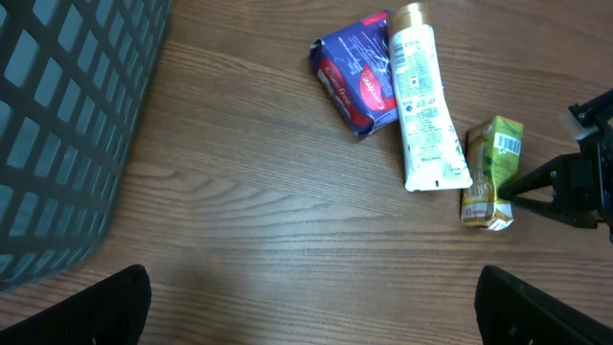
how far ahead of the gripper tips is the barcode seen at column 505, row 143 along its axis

Approx. 282 mm.

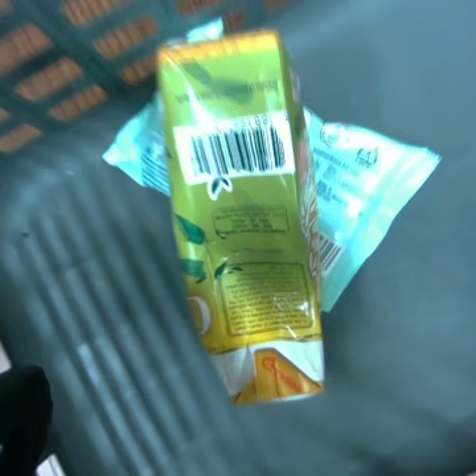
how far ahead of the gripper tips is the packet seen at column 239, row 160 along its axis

Approx. 70 mm.

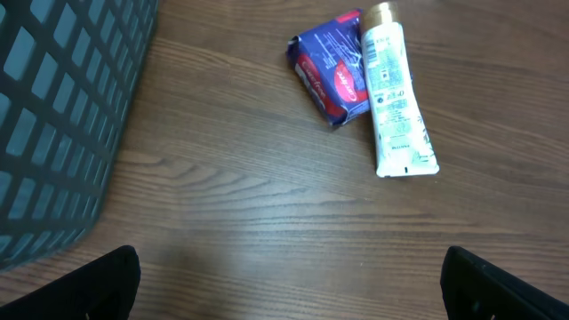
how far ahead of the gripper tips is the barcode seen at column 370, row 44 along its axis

Approx. 301 mm.

